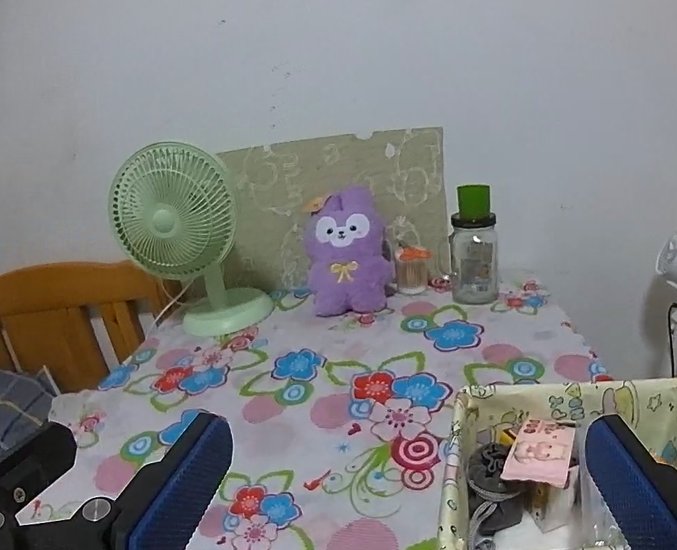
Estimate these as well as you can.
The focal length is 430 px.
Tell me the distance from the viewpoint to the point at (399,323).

63.8 centimetres

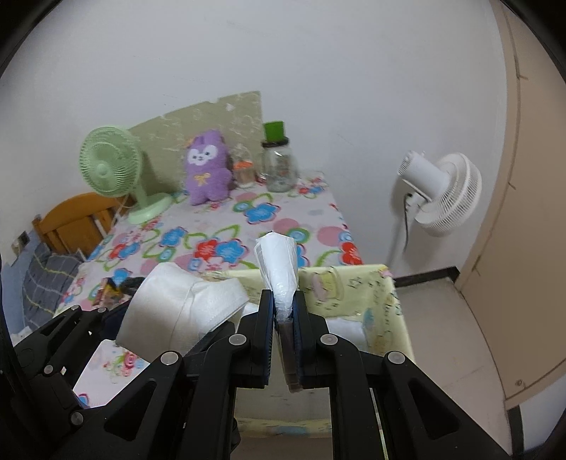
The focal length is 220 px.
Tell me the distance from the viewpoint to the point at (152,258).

41.9 centimetres

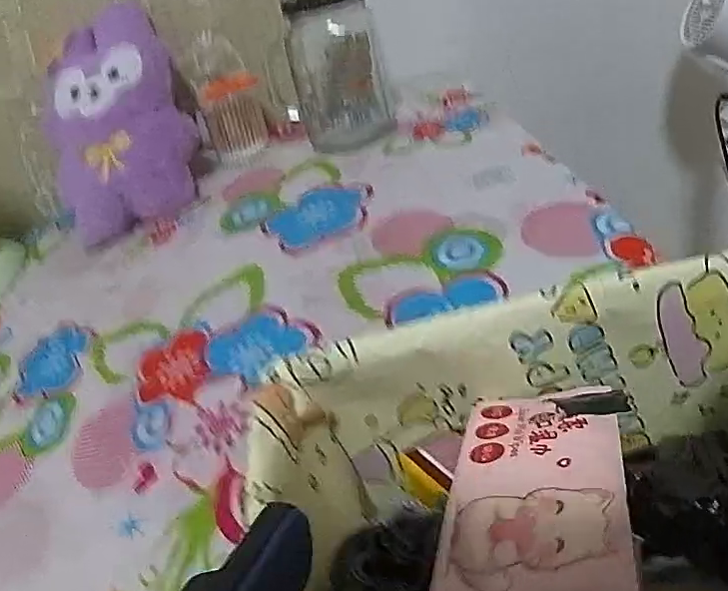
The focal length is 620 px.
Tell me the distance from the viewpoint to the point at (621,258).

31.9 centimetres

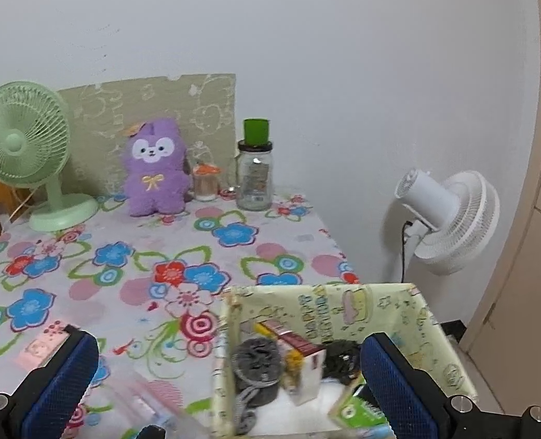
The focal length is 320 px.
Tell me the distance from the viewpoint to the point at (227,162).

76.1 centimetres

